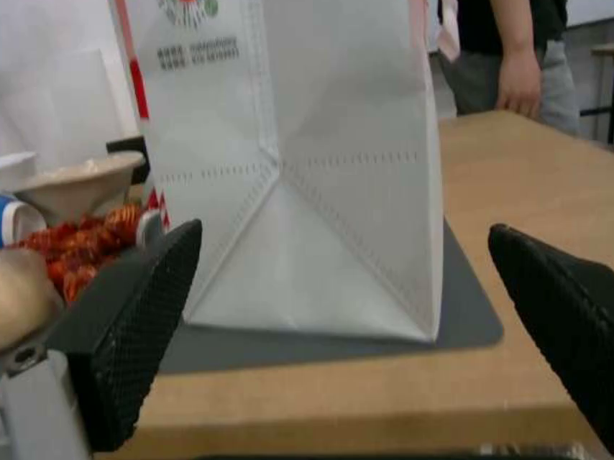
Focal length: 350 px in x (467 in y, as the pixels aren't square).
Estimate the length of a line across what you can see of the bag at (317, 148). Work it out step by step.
Real size ≈ 19.6 cm
Edges: (148, 148), (438, 148)
Size in pixels = 438 − 148 = 290 px
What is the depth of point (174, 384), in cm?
24.1
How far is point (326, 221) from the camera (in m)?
0.226
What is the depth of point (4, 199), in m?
0.503
